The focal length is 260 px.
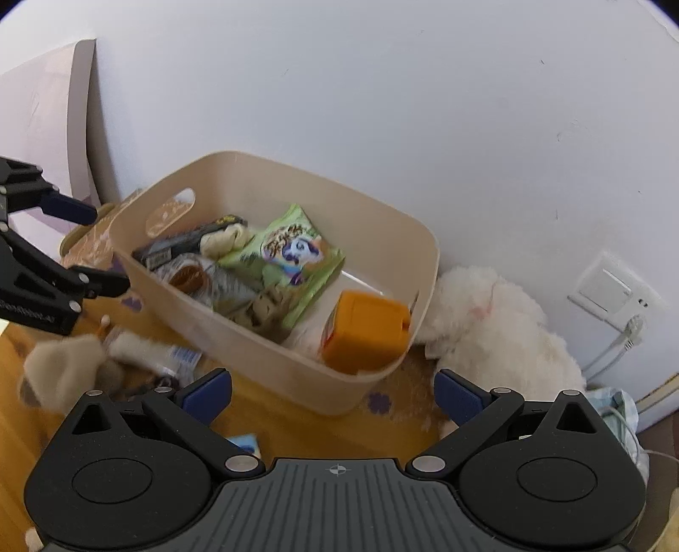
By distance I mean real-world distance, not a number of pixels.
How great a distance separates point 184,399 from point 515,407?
0.119 m

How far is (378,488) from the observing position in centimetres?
4.5

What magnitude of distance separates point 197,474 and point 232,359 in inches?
6.80

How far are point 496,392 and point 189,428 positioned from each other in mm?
107

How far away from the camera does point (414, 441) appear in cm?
21.8

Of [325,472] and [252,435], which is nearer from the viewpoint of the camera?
[325,472]

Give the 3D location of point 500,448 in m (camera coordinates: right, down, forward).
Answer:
(0.044, 0.044, 0.051)

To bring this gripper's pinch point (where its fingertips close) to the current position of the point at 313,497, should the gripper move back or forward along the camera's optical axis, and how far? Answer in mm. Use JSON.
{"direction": "back", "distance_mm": 87}

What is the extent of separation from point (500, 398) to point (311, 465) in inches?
2.71

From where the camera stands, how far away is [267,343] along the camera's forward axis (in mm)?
158

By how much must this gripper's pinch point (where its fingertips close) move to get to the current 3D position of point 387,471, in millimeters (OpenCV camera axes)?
(10, 8, -78)

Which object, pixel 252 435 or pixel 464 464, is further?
pixel 252 435

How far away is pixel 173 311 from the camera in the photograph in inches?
7.62

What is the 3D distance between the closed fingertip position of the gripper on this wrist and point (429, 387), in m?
0.169

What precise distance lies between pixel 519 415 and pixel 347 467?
63mm

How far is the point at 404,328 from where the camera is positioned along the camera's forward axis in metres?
0.159

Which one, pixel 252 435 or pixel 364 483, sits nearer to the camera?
pixel 364 483

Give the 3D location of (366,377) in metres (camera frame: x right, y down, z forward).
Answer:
(0.017, 0.056, 0.155)

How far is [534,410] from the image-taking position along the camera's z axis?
67 millimetres

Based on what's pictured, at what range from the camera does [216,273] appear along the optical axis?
23.9 centimetres

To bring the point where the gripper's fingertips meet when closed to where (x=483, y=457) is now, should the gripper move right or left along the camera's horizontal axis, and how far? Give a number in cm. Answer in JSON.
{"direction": "right", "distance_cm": 3.6}

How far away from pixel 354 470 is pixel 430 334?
0.688 ft

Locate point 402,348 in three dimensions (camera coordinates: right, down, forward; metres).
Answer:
(0.038, 0.037, 0.152)

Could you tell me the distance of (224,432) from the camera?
19.3 cm

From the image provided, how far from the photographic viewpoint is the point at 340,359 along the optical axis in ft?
0.528
